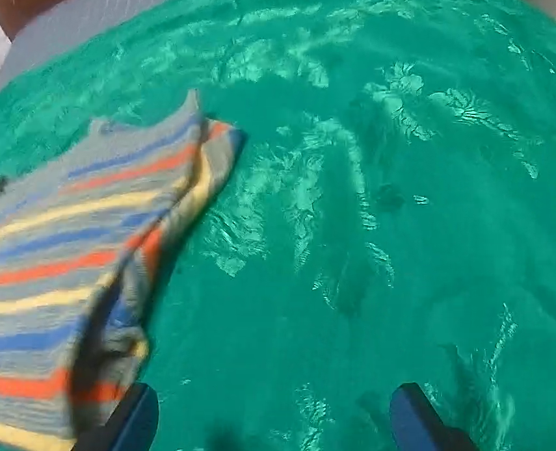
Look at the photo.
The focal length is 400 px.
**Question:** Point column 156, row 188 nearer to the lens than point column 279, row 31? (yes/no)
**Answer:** Yes

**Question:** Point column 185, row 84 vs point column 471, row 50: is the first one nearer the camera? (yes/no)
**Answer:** No

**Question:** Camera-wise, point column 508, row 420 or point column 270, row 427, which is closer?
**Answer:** Point column 508, row 420

